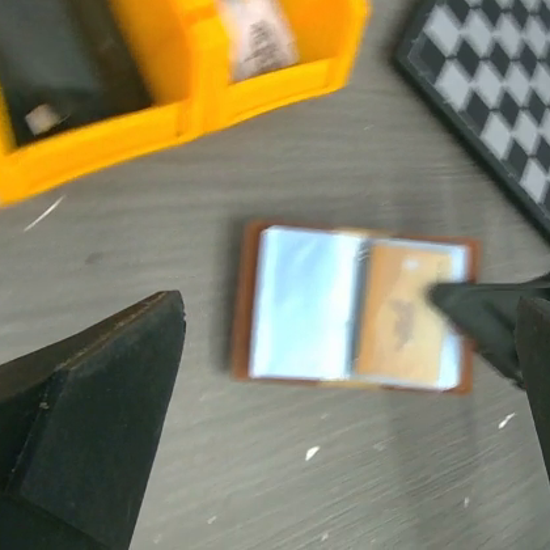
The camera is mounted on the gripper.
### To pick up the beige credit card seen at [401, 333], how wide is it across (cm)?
around 5.2 cm

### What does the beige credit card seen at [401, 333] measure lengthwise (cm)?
around 8.8 cm

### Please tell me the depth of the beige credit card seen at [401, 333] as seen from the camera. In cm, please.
around 36.4 cm

